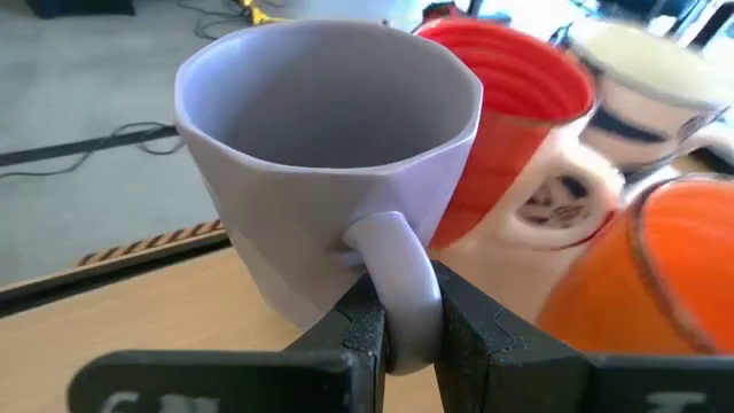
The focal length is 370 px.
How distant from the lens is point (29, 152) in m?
1.337

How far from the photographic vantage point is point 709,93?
158mm

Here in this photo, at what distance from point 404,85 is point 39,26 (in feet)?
8.514

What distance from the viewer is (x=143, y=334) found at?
0.164 meters

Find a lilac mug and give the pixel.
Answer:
(327, 161)

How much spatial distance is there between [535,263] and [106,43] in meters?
2.345

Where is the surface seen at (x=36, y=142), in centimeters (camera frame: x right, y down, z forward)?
(-124.7, -25.4, 137.0)

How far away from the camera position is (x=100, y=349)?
15.8cm

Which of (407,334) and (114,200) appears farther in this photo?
(114,200)

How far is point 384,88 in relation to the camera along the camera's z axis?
0.424 feet

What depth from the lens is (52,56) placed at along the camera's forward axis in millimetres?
1722

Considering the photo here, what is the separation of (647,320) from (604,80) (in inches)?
4.53

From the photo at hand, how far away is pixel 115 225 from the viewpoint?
3.869 ft

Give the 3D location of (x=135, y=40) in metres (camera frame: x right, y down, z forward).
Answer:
(-1.215, -0.881, 1.904)

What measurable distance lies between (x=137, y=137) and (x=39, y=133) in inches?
13.65

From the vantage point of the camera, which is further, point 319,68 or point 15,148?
point 15,148

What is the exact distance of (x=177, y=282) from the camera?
0.598ft

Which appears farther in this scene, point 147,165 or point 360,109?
point 147,165
